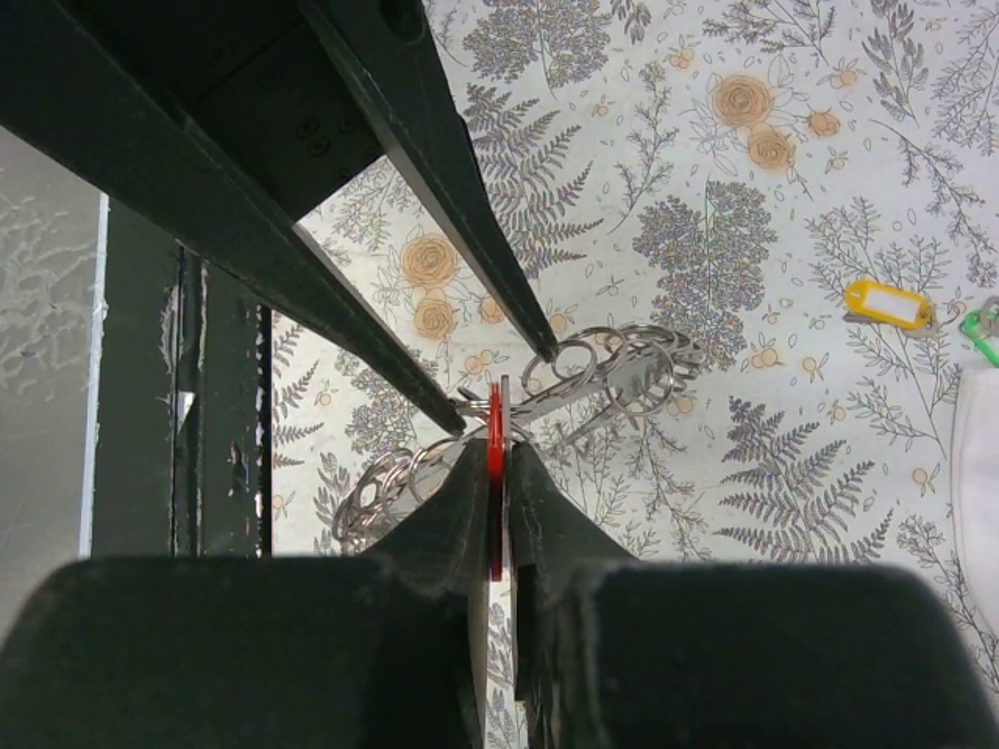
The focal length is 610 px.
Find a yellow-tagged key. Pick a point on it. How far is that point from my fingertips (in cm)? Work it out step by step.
Where the fingertips would meet: at (502, 458), depth ≈ 14.9 cm
Yellow-tagged key: at (882, 303), depth ≈ 36.9 cm
Ahead = object depth − fingertip depth = 36.9 − 14.9 = 22.0 cm
Right of the fingertips ≈ 23.1 cm
Down from the fingertips ≈ -6.6 cm
Straight-line distance = √(ahead² + right² + down²) = √(22.0² + 23.1² + (-6.6)²) = 32.6 cm
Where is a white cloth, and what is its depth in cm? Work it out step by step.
Location: (976, 420)
Edges: (974, 369), (974, 599)
Size in pixels = 599 − 369 = 230 px
Actual size ≈ 12.9 cm
Distance = focal length × actual size ÷ size in pixels = 610 × 12.9 ÷ 230 = 34.2 cm
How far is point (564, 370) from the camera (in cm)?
39.0
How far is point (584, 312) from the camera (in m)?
0.395
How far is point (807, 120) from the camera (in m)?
0.402
